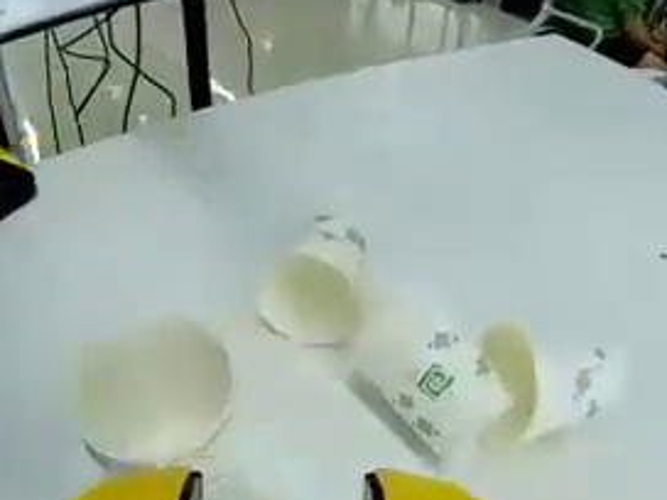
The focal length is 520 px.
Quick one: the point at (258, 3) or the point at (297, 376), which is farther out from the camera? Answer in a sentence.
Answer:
The point at (258, 3), it's more distant.
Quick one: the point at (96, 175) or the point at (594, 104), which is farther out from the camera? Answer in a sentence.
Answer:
The point at (594, 104), it's more distant.
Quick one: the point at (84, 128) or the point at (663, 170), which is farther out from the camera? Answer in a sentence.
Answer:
The point at (84, 128), it's more distant.
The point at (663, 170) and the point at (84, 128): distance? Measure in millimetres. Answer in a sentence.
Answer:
I'd say 2081 mm.
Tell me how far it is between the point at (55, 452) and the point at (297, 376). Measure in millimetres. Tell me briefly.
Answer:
161 mm
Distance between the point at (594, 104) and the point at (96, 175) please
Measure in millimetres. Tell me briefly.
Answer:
Around 720 mm.
